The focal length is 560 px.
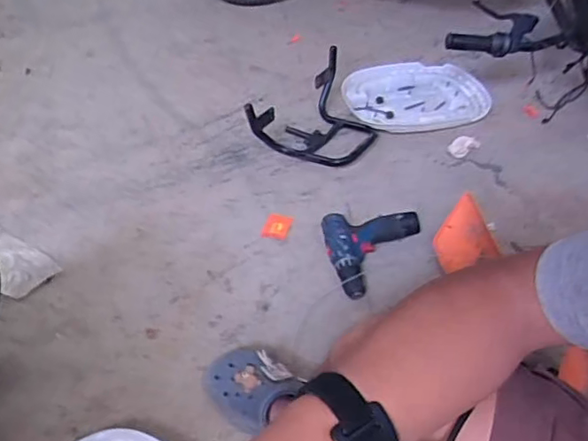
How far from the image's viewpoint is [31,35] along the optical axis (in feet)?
5.709

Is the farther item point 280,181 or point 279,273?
point 280,181

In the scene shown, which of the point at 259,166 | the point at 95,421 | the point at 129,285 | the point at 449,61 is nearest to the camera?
the point at 95,421

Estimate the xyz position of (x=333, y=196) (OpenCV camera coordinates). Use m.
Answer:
(0.086, -0.053, 1.211)

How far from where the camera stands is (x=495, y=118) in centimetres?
139.8

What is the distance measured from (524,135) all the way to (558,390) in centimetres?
105.3

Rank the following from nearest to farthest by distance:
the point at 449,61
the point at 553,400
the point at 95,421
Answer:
the point at 553,400 → the point at 95,421 → the point at 449,61

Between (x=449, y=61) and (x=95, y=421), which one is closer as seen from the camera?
(x=95, y=421)

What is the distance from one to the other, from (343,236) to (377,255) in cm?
7.8

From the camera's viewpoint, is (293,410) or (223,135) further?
(223,135)

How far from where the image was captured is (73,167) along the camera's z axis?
1.284m

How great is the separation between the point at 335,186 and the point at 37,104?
2.707 ft

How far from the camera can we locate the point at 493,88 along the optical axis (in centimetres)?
148.9

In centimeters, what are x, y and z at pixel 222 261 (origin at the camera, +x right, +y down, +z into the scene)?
(-13.6, 7.9, 106.8)

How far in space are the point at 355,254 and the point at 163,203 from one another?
0.441 meters

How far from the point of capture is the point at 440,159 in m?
1.310

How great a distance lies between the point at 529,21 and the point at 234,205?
2.569ft

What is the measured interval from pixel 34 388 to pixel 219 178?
58.7 centimetres

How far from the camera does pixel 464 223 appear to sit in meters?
1.072

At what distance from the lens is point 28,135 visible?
134.3 cm

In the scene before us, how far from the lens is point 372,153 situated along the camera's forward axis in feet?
4.297

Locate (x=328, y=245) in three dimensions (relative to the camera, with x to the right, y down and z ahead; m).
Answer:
(0.064, 0.048, 1.052)

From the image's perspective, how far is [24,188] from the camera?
1.237 m
